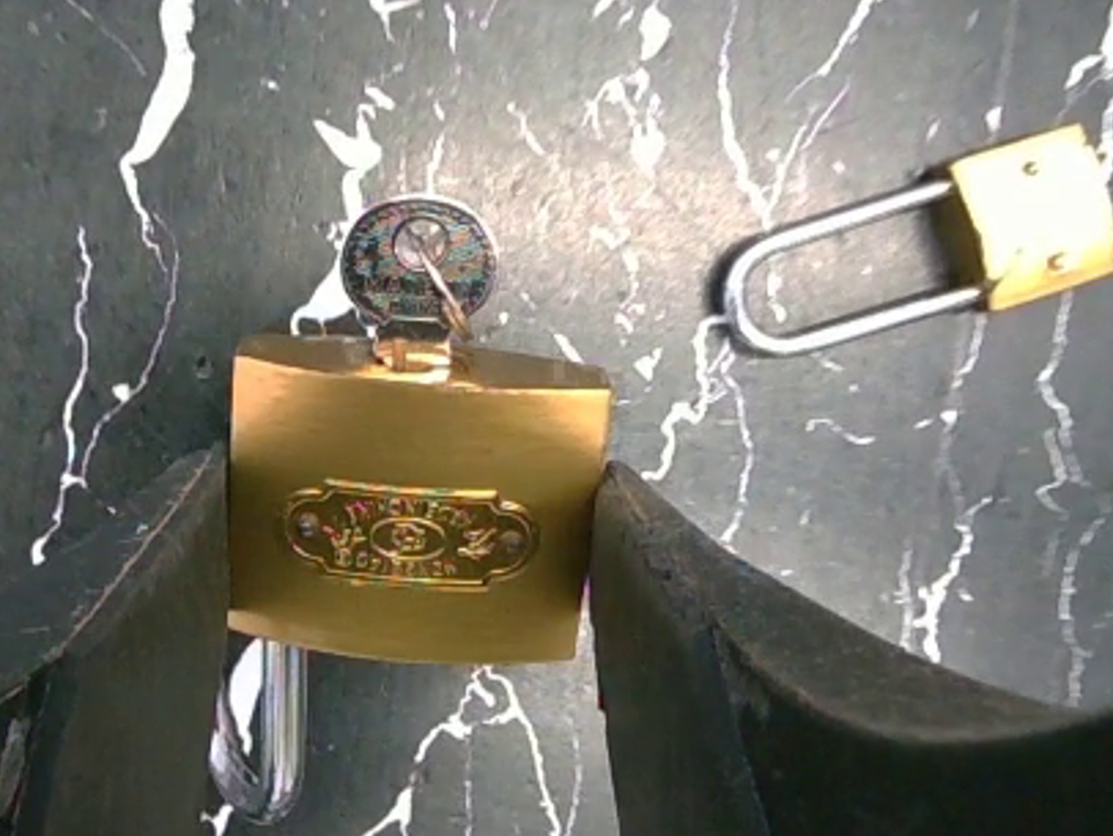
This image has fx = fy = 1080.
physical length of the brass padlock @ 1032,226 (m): 0.073
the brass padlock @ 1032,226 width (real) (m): 0.025
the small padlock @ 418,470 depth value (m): 0.135
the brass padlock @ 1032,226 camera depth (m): 0.197
